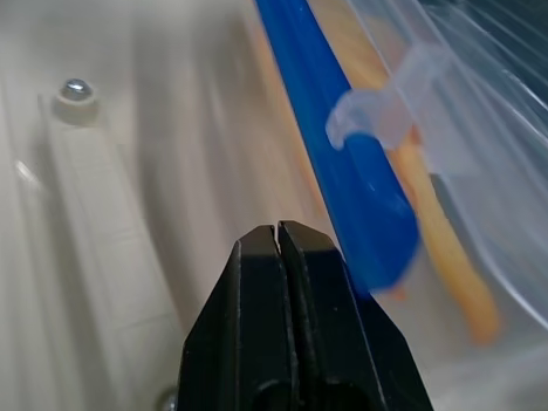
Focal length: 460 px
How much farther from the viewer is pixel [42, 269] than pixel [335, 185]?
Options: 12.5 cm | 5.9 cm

5.9 cm

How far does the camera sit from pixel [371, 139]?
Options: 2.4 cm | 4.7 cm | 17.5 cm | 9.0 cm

9.0 cm

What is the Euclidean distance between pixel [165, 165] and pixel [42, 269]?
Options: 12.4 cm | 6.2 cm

6.2 cm

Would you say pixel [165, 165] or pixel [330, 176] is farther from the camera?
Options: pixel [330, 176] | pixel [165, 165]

pixel [165, 165]

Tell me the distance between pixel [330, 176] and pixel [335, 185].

0.2 cm.

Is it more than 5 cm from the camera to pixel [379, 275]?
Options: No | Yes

Yes

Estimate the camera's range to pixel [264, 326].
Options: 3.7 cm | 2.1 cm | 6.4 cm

6.4 cm

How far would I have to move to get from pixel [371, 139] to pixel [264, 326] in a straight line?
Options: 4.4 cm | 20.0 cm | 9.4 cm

4.4 cm

